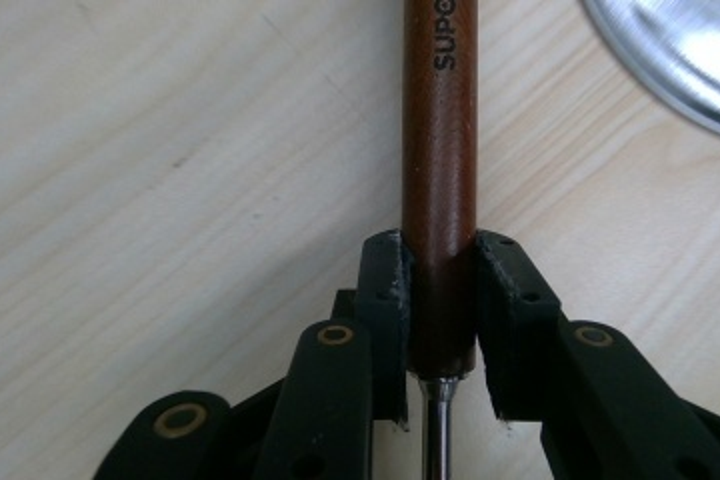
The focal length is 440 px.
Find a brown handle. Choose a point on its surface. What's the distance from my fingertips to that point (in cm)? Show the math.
Where the fingertips would meet: pixel (437, 268), depth ≈ 11.4 cm
Brown handle: pixel (439, 69), depth ≈ 9.0 cm
Forward = object depth - fingertip depth = 9.0 - 11.4 = -2.4 cm
Right of the fingertips ≈ -0.2 cm
Down from the fingertips ≈ -4.3 cm
Distance = sqrt(forward^2 + right^2 + down^2) = sqrt((-2.4)^2 + (-0.2)^2 + (-4.3)^2) = 4.9 cm
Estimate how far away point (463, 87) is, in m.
0.09
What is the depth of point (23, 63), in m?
0.12
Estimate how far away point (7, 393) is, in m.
0.11
